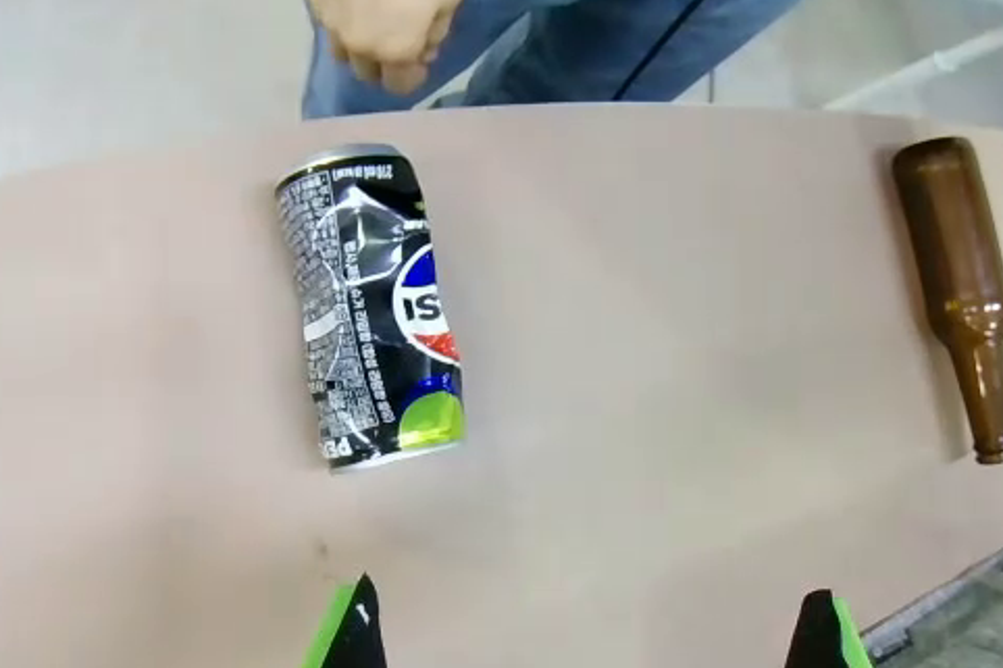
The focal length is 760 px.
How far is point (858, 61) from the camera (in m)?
1.32
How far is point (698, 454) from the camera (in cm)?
40.6
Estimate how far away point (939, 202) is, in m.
0.42
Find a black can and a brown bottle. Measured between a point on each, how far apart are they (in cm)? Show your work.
Black can: at (379, 346), depth ~ 27.2 cm
Brown bottle: at (939, 180), depth ~ 41.7 cm
Gap in the image plane ~ 34.0 cm
Depth gap = 41.7 - 27.2 = 14.5 cm
Straight-line distance = sqrt(gap in the image plane**2 + depth gap**2) = sqrt(34.0**2 + 14.5**2) = 37.0 cm
